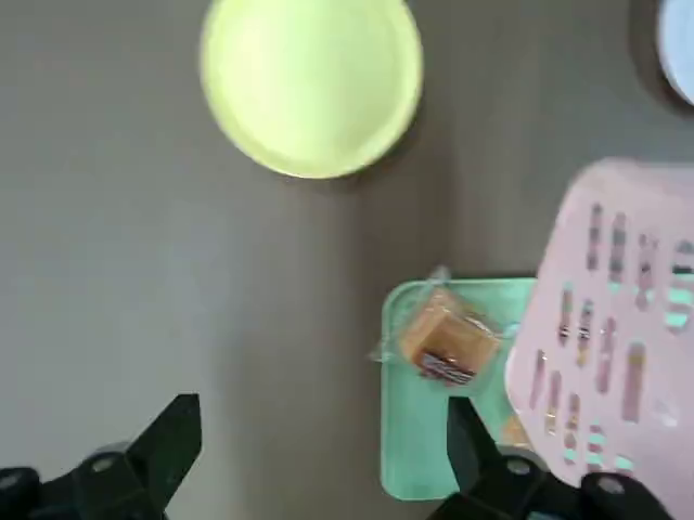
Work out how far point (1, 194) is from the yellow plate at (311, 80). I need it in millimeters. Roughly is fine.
306

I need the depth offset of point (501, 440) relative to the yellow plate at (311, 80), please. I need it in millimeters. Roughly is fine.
100

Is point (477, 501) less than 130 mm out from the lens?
Yes.

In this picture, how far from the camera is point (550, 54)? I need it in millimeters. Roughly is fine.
385

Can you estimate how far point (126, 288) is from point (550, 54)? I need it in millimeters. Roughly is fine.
462

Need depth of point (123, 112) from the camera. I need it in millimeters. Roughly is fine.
377

